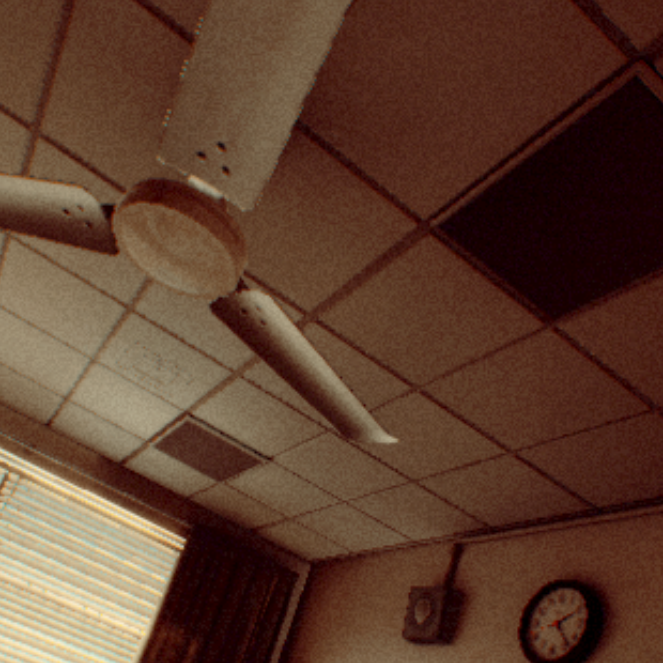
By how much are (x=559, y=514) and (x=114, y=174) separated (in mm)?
2434

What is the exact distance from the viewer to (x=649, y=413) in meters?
2.42

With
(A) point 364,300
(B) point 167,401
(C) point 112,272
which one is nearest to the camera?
(A) point 364,300

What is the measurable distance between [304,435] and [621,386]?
1.57m

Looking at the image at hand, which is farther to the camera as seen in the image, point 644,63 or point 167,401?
point 167,401

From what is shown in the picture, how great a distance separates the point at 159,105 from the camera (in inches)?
80.7

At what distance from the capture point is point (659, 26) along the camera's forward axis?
1.48 m

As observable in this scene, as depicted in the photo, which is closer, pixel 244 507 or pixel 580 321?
pixel 580 321

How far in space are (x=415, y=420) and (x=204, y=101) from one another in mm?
1834

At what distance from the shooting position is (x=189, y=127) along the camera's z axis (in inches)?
58.7

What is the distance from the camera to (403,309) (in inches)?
94.3

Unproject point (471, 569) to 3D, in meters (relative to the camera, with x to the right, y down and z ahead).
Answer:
(0.76, 1.31, 3.57)

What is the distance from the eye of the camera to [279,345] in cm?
204

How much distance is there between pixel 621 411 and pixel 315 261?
121 centimetres

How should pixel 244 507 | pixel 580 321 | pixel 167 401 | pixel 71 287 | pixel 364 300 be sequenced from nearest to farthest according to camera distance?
1. pixel 580 321
2. pixel 364 300
3. pixel 71 287
4. pixel 167 401
5. pixel 244 507

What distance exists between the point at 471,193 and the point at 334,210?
423 mm

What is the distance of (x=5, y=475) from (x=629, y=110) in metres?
4.25

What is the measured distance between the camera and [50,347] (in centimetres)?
352

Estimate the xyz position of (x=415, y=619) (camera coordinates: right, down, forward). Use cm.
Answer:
(46, 158, 353)

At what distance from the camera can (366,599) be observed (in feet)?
13.9

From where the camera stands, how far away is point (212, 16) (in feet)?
4.19

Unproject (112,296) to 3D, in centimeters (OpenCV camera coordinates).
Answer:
(-93, -13, 295)

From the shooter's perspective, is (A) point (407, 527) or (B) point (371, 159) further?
(A) point (407, 527)
